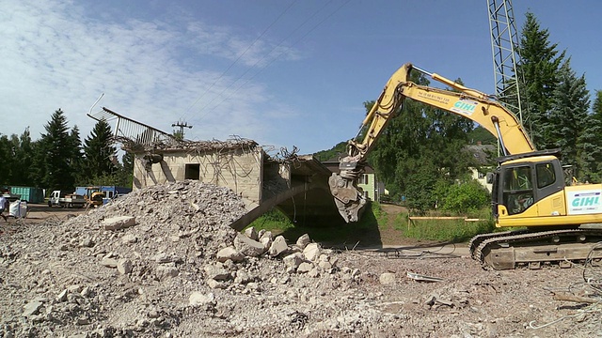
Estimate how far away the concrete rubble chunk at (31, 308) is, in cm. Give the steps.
Edge pixels: (22, 315), (42, 301)
True span ≈ 35.2 cm
Span in pixels = √((42 − 22)² + (315 − 301)²) = 24 px
Focal length ≈ 400 px
Depth = focal length × true span / span in pixels = 400 × 35.2 / 24 = 586.7 cm
